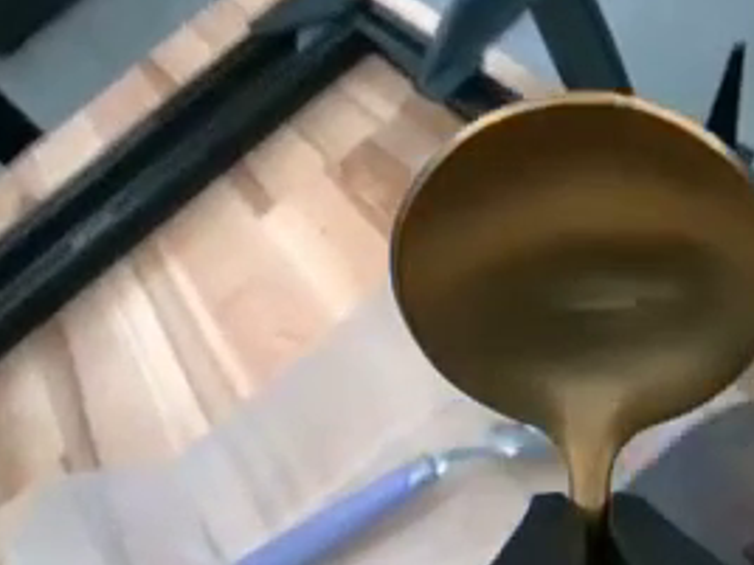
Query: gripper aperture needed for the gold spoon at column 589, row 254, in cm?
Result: The real width of the gold spoon at column 589, row 254 is roughly 4.1 cm.
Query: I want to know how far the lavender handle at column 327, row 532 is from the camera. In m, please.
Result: Relative to the camera, the lavender handle at column 327, row 532 sits at a depth of 0.335 m.
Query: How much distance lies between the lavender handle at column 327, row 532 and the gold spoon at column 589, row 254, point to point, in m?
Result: A straight line from the lavender handle at column 327, row 532 to the gold spoon at column 589, row 254 would be 0.251 m long.
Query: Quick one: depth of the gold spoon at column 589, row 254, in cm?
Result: The gold spoon at column 589, row 254 has a depth from the camera of 10.8 cm.
